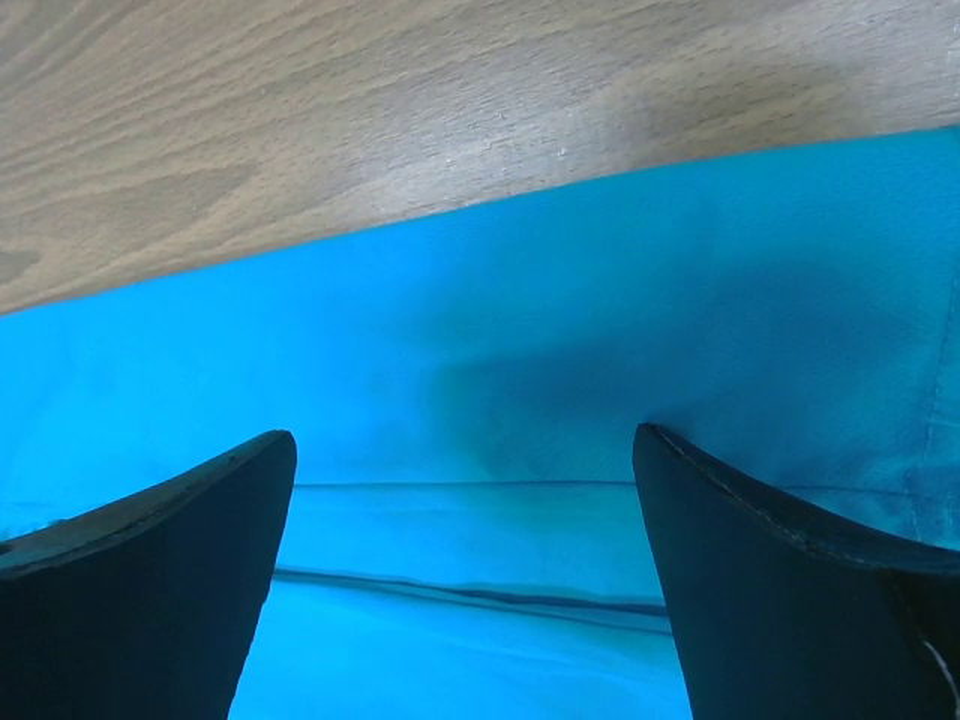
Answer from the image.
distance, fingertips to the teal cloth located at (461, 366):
3.0 cm
